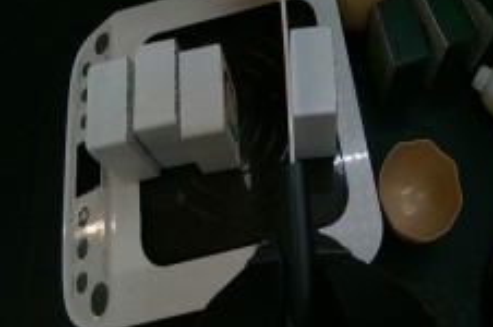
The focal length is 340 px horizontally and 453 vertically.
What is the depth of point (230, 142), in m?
0.18
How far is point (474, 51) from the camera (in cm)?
21.0
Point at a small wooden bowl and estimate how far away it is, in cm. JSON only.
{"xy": [422, 184], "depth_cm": 19.9}
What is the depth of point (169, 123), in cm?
16.2
